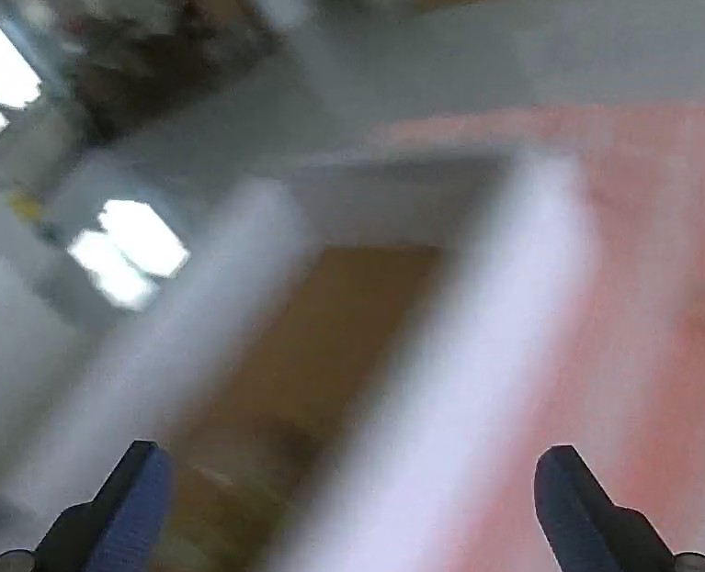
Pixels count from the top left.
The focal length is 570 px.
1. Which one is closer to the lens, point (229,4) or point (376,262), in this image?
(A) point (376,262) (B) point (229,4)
(A)
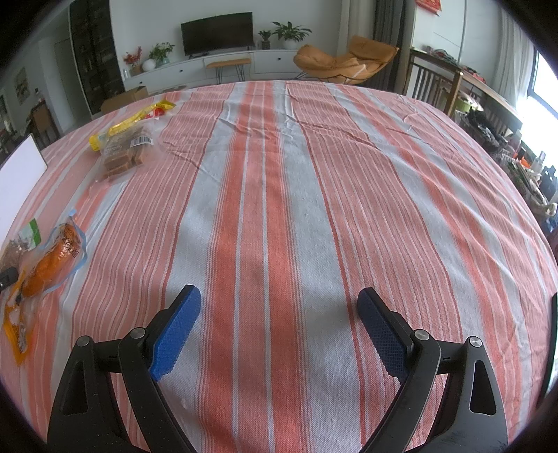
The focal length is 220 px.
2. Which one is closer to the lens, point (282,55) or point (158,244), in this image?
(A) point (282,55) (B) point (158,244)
(B)
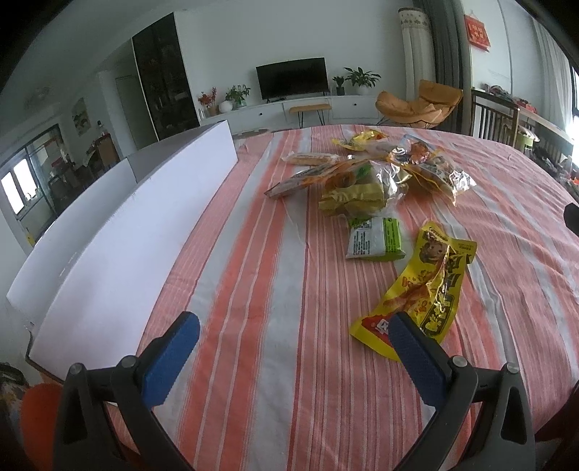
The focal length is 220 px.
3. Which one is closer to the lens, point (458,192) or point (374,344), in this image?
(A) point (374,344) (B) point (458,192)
(A)
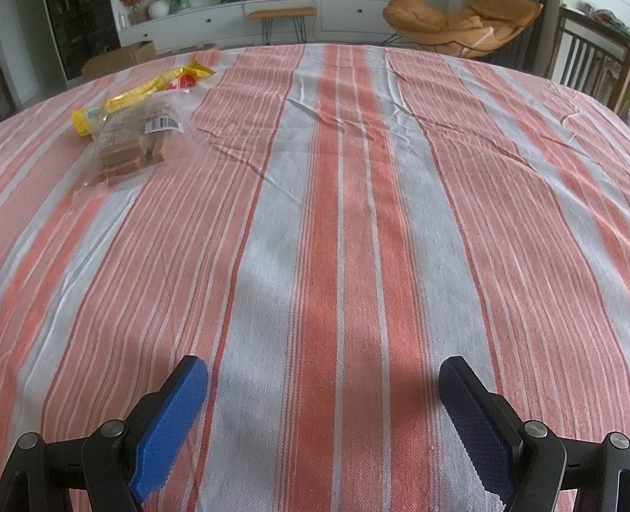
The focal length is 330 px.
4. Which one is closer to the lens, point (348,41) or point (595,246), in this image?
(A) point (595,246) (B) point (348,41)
(A)
